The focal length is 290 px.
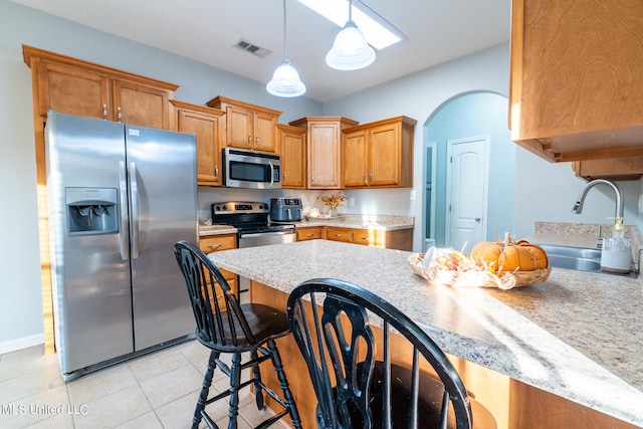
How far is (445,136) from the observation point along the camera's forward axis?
501cm

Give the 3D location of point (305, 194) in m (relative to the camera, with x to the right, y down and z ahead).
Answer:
(-0.23, -0.30, 4.35)

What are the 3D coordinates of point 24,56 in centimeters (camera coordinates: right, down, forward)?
(-221, -118, 216)

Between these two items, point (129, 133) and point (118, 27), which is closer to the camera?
point (129, 133)

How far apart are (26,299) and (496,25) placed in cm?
463

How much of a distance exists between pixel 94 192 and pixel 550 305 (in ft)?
8.15

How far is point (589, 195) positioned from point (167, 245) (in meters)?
3.46

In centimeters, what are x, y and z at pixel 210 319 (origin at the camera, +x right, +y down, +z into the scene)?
(-43, 41, 112)

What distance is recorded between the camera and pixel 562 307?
710 mm

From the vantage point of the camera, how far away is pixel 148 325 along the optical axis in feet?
7.31

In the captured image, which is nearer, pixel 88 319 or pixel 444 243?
pixel 88 319

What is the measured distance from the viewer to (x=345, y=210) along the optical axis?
175 inches

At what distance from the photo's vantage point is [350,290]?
53 centimetres

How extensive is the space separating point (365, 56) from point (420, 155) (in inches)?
83.6

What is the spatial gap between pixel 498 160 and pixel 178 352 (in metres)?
4.77

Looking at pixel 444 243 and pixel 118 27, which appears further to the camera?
pixel 444 243

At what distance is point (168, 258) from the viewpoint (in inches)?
90.7

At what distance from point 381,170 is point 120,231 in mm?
2745

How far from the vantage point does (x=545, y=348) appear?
0.53 m

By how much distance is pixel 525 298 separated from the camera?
2.57 feet

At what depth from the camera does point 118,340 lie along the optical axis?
2100 mm

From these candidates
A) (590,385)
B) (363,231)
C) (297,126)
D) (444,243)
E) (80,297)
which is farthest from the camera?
(444,243)

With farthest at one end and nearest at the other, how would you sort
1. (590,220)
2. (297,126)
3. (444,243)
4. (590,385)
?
1. (444,243)
2. (297,126)
3. (590,220)
4. (590,385)
